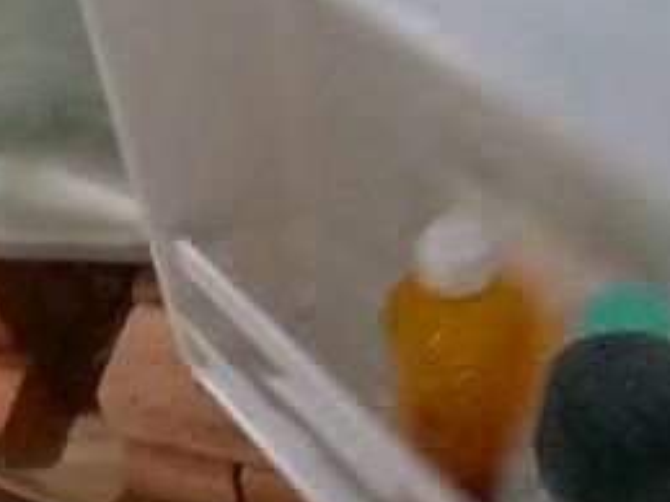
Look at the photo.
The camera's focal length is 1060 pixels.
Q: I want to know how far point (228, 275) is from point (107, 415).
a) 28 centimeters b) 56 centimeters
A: a
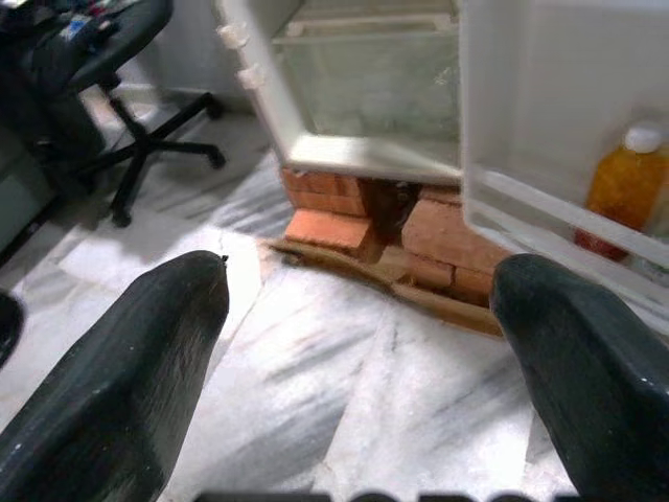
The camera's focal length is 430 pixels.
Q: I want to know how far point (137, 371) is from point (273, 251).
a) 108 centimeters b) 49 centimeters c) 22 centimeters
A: a
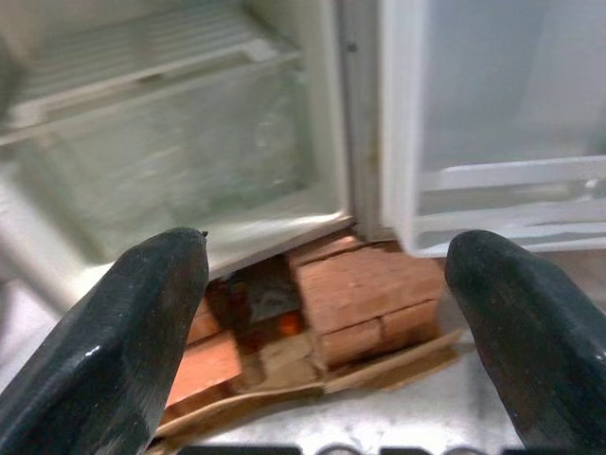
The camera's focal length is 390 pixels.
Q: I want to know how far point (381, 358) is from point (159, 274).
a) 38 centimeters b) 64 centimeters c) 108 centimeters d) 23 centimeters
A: b
